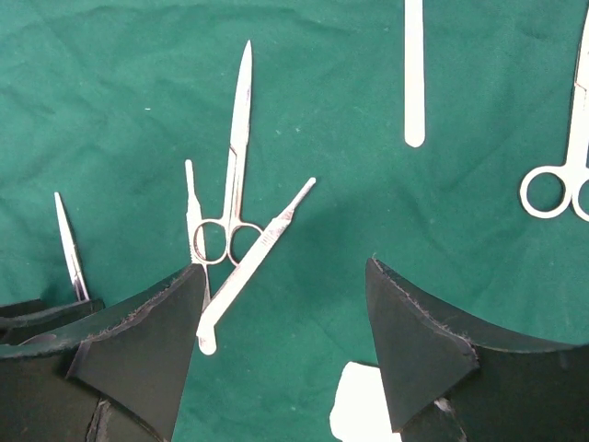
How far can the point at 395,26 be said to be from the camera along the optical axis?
0.676 feet

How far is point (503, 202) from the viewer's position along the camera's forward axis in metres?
0.20

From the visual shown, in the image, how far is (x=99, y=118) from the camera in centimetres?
23.5

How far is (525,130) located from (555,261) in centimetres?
7.5

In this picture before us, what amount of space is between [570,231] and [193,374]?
24.1cm

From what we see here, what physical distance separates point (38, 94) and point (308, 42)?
0.598 feet

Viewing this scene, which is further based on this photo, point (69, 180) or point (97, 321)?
point (69, 180)

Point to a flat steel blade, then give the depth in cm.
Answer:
(413, 74), 20.6 cm

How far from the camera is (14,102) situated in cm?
24.2

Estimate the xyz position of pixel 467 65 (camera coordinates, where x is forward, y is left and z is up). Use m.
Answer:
(0.202, -0.096, 0.088)

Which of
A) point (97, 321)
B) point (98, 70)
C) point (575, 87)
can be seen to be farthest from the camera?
point (98, 70)

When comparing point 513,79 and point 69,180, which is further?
point 69,180

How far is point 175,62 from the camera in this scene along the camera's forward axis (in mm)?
225

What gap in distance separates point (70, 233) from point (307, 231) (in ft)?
0.53

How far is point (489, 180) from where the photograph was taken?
8.02 inches

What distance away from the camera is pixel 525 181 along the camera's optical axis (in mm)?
199

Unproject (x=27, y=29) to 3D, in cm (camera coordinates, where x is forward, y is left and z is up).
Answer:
(23.7, 17.7, 12.8)

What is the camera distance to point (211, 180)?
0.746 feet

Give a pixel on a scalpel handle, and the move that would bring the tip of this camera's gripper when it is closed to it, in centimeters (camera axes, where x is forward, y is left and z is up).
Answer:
[258,253], offset (7.6, 1.8, 0.1)
